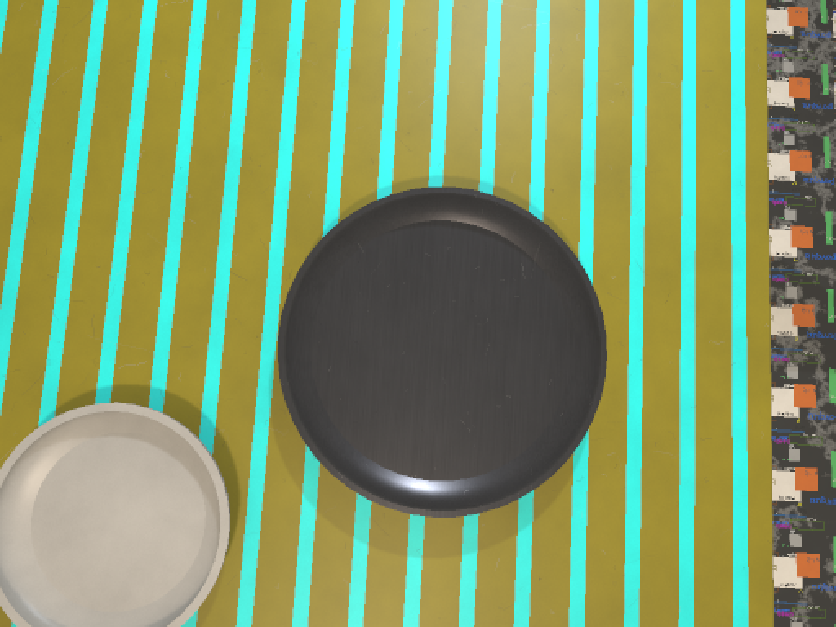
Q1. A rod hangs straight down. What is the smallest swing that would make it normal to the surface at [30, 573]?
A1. 25°

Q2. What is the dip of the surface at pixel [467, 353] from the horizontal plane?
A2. 0°

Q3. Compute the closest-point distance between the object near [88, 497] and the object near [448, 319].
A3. 0.051 m

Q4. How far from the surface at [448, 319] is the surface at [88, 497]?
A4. 0.237 m

